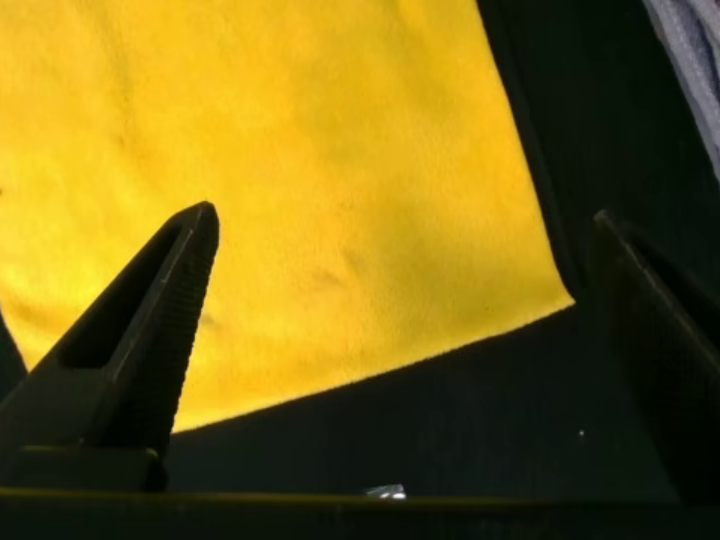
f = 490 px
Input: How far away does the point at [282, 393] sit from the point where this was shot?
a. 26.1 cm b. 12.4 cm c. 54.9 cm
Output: a
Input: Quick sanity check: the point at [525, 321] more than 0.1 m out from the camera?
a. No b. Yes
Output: b
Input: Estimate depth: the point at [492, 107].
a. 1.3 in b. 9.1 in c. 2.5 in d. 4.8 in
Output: b
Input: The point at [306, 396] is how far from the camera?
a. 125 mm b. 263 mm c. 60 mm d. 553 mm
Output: b
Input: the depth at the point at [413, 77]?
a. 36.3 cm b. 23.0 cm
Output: b
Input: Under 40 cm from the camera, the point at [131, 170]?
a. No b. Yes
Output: b
